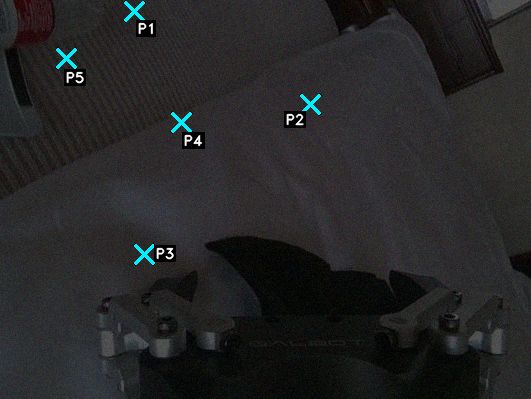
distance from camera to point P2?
0.459 meters.
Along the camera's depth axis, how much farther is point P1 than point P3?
0.297 meters.
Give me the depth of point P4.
0.438 meters.
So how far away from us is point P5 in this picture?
0.401 meters.
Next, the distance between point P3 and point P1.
0.404 meters.
